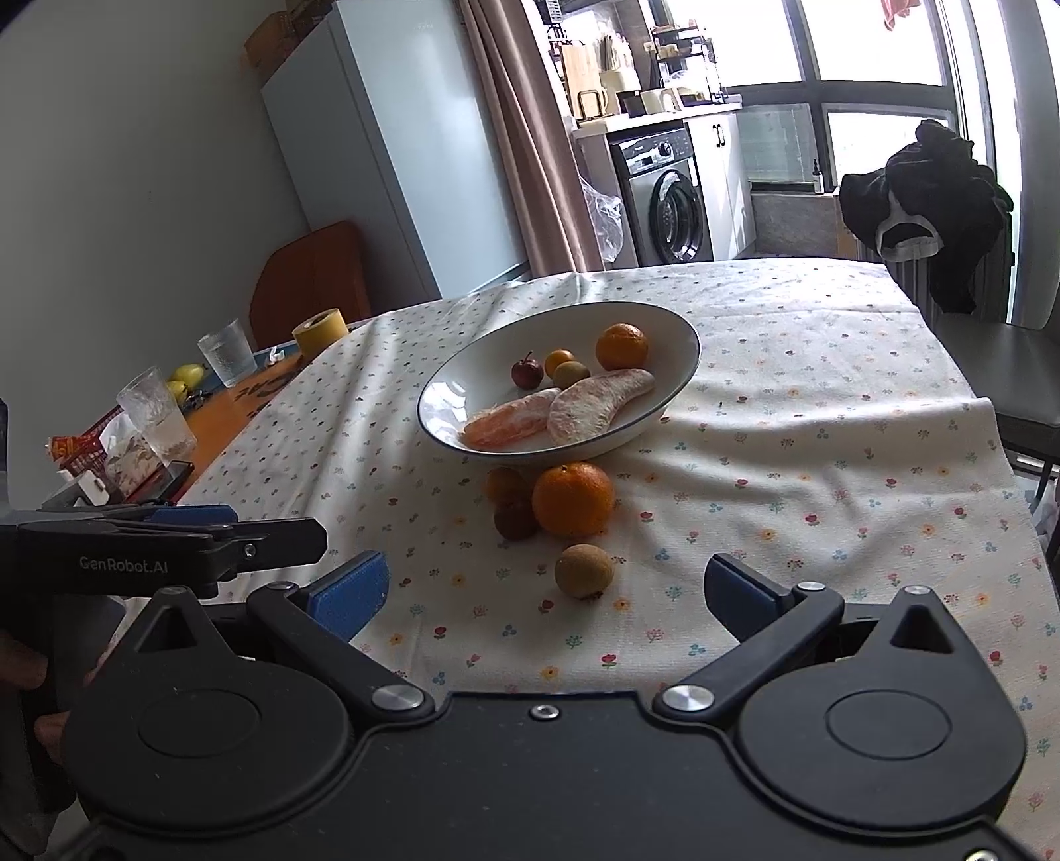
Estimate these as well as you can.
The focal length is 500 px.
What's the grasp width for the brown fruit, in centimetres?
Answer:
about 3 centimetres
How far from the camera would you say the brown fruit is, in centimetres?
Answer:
about 22 centimetres
